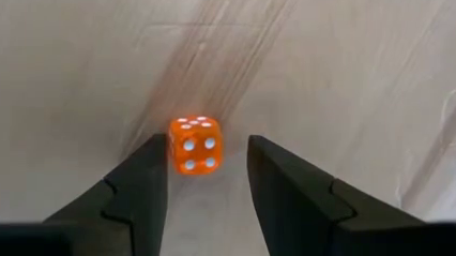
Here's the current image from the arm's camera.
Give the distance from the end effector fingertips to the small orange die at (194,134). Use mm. approx 15 mm
